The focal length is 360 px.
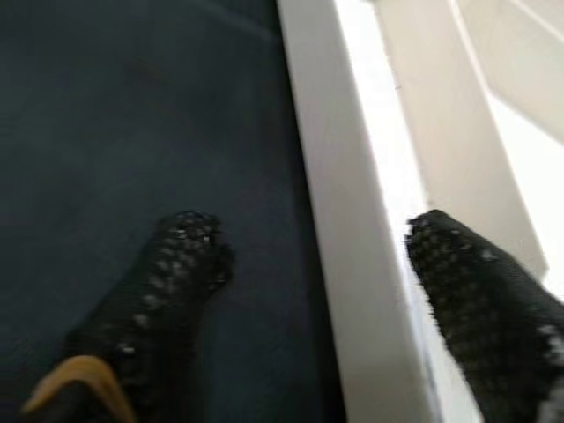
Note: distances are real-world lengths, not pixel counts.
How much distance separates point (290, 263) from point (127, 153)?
2.70 inches

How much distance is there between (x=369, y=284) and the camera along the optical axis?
0.355ft

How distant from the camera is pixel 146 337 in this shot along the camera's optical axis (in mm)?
58

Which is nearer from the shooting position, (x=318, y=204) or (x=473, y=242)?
(x=473, y=242)

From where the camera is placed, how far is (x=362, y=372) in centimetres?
10.5

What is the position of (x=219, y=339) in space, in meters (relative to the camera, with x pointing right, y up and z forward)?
(-0.019, -0.039, 0.106)

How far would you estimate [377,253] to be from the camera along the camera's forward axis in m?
0.11

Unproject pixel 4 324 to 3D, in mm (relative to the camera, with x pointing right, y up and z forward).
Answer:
(-66, -27, 84)

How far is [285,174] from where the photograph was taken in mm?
149

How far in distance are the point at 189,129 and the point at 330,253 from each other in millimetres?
71

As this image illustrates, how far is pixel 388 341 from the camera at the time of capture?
3.94 inches

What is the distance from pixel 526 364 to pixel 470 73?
141 mm

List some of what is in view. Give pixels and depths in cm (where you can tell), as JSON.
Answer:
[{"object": "black cloth", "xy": [133, 115], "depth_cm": 12.7}, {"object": "white table", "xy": [458, 150]}]

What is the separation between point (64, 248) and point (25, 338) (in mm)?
24

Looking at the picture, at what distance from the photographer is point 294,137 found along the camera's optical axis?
16.2 cm

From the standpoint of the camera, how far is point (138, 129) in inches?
4.95

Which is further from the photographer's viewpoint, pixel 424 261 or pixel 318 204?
pixel 318 204
